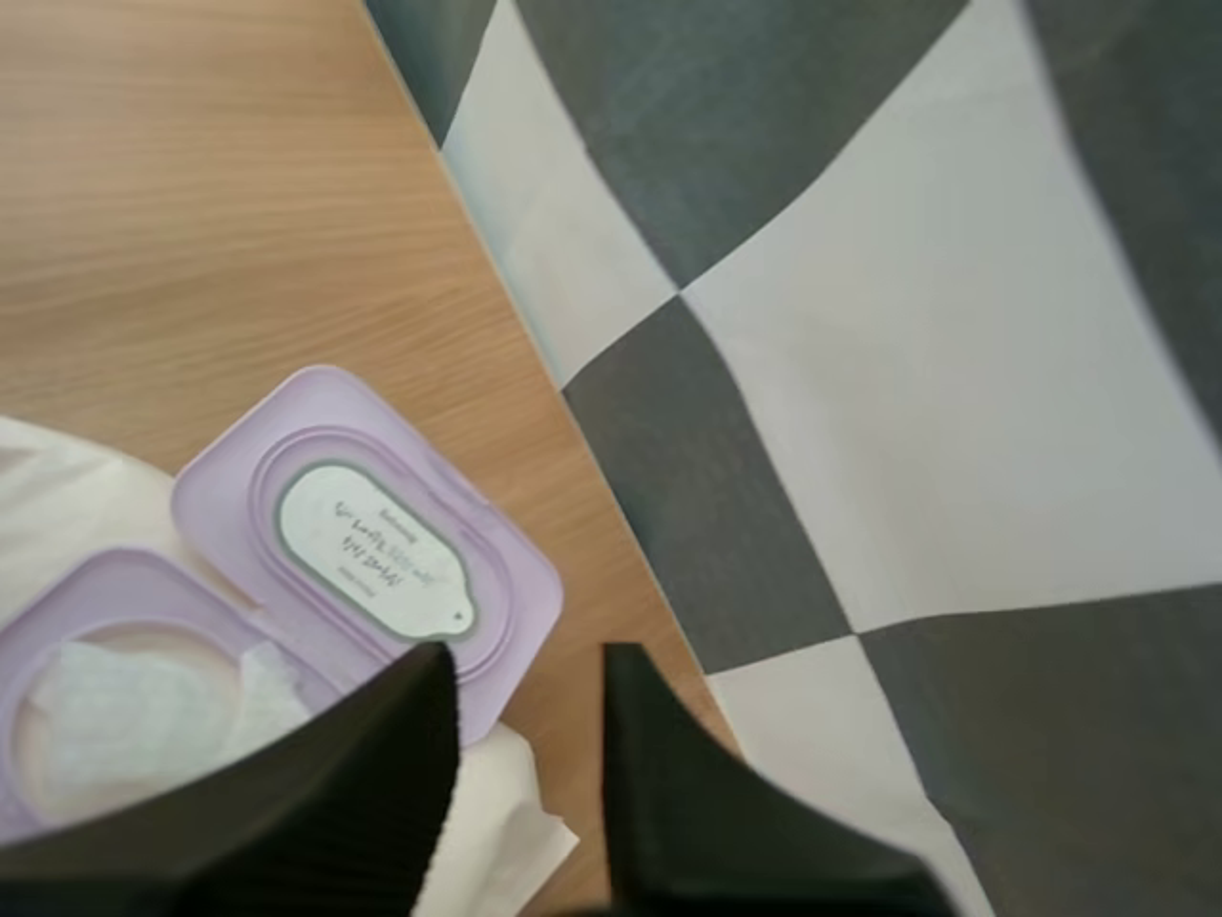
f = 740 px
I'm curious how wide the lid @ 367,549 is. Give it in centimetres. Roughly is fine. 7 centimetres
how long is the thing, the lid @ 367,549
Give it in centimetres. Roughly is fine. 11 centimetres
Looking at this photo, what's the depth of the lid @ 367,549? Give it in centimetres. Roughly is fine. 21 centimetres
